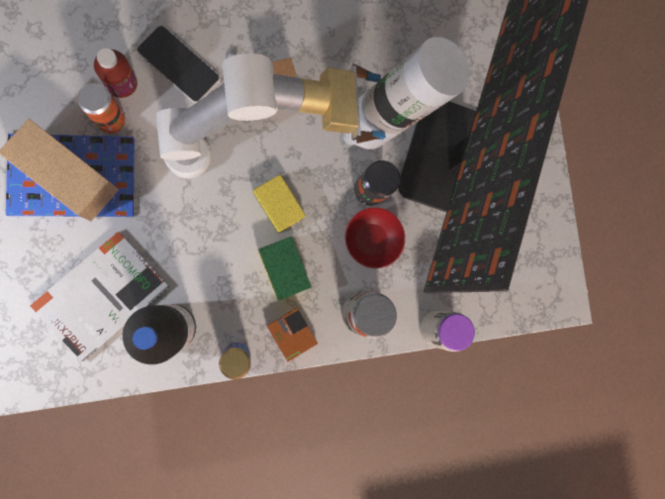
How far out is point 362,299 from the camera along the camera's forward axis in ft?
3.539

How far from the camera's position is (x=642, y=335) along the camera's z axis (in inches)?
81.92

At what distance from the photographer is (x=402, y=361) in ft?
6.449

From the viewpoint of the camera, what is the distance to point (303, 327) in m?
1.169

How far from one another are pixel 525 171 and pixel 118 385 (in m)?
0.806

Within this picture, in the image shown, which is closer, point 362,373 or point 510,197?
point 510,197

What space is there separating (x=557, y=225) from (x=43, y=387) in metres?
1.041

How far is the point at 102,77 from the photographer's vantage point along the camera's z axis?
1092mm

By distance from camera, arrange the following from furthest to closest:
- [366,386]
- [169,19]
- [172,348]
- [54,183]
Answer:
[366,386], [169,19], [54,183], [172,348]

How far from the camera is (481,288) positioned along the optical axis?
831 mm

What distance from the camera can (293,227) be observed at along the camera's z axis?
3.963 ft

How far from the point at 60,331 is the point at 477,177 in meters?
0.777

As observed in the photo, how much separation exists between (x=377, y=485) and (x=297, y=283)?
103.5 cm

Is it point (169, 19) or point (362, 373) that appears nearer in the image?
point (169, 19)

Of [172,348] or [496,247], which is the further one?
[172,348]

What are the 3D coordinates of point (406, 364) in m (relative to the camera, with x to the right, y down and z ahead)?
(0.234, 0.365, 1.967)

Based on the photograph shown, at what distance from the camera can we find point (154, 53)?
46.88 inches

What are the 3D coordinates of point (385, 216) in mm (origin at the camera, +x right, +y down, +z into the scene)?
(103, -65, 1210)

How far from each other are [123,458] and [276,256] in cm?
103.6

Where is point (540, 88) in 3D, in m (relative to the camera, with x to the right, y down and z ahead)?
(0.287, -0.221, 0.851)

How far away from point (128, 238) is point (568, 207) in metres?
0.883

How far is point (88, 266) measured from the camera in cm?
114.0

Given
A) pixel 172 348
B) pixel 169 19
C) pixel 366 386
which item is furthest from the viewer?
pixel 366 386
